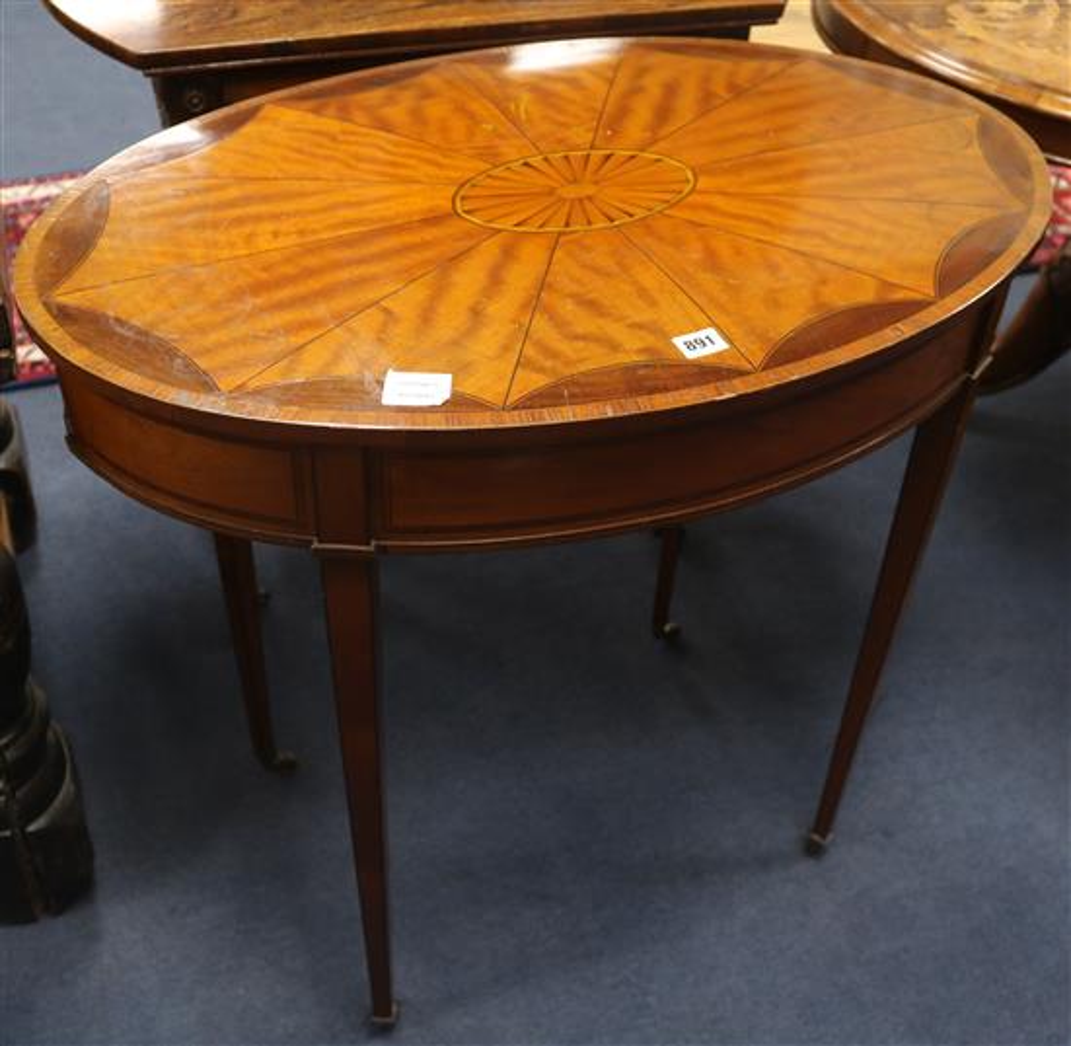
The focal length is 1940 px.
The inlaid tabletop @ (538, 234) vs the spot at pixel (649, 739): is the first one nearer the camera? yes
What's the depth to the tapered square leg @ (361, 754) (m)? about 1.688 m
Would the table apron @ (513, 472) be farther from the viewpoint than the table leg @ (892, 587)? no
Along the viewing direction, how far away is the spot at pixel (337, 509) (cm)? about 149.4 cm
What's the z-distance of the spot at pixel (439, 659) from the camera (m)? about 2.386 m
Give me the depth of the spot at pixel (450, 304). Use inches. about 61.5 in
